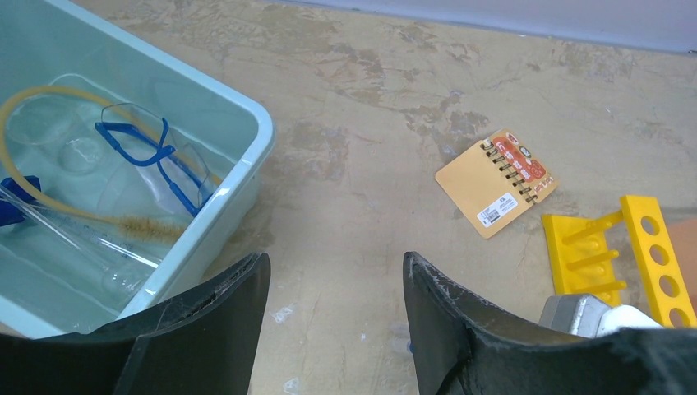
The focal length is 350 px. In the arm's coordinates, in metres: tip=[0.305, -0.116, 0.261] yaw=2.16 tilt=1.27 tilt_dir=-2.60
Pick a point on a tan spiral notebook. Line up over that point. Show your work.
Tan spiral notebook: at (497, 180)
Where the gripper would land: (309, 323)
Error right in the picture ≈ 0.226 m
Error up in the picture ≈ 0.171 m
Picture right, in the arm's axes = (cos(yaw), sin(yaw)) = (cos(2.16), sin(2.16)) = (-0.556, 0.831)
Picture up, in the arm's axes = (-sin(yaw), cos(yaw)) = (-0.831, -0.556)
Move = error right * picture right + error up * picture up = 0.226 * (-0.556, 0.831) + 0.171 * (-0.831, -0.556) = (-0.268, 0.093) m
New position = tip + move = (0.305, -0.116) + (-0.268, 0.093) = (0.037, -0.023) m
Length of the move = sqrt((-0.268)^2 + 0.093^2) = 0.284 m
Lined up before moving (within 0.02 m)? 0.284 >= 0.02, so no
